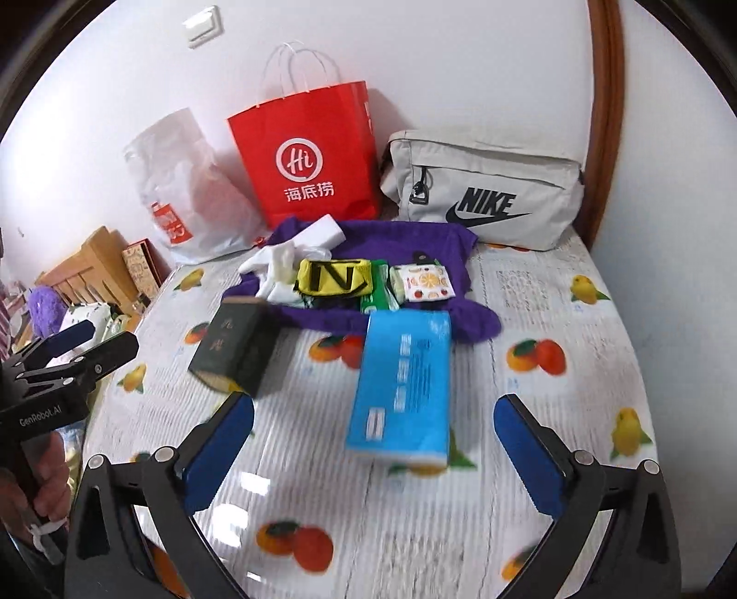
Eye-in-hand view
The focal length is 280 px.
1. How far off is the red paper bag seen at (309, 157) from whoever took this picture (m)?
The depth is 0.419 metres.
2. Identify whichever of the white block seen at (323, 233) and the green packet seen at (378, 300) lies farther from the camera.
The white block is the more distant one.
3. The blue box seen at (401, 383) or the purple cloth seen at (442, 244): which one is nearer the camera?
Closer: the blue box
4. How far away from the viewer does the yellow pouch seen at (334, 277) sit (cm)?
39.5 centimetres.
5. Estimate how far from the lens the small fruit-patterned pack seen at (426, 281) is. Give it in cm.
Roughly 36.3 centimetres.
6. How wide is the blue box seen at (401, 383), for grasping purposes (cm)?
It's about 8.5 centimetres across.
